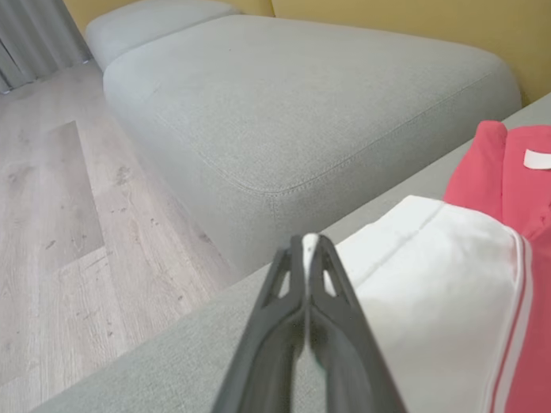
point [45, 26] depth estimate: 2.92 metres.
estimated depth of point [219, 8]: 1.61 metres.
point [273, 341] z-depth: 0.07 metres.
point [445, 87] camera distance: 0.59 metres.
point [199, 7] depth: 1.71 metres.
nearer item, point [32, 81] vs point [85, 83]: Point [85, 83].
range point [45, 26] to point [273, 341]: 3.57 metres.
